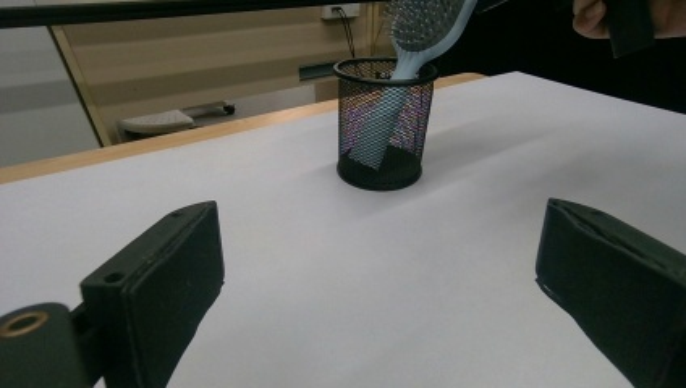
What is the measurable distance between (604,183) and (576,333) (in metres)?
0.19

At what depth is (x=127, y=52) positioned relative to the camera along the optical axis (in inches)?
46.02

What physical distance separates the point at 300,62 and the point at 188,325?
1546 mm

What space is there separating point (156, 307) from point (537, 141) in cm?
43.0

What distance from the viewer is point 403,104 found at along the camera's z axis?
27.8 cm

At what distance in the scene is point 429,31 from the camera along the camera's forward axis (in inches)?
11.50

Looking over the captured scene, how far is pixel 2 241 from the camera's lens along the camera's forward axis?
0.864ft

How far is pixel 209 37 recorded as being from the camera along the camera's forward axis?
50.16 inches

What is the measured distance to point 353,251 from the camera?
0.824 ft

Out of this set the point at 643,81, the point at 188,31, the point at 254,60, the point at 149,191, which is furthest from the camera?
the point at 254,60

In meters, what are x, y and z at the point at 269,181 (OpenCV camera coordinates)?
(-0.070, -0.012, 0.333)

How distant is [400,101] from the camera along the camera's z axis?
276 mm

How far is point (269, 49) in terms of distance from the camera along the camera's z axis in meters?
1.40

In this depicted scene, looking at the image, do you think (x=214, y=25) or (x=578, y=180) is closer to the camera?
(x=578, y=180)

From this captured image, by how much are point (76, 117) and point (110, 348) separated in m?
1.42

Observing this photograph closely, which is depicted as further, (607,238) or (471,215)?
(471,215)

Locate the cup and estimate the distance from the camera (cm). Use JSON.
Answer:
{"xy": [381, 138], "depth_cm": 29.4}

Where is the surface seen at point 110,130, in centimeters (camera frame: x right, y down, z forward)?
(-84.1, -23.2, 126.0)
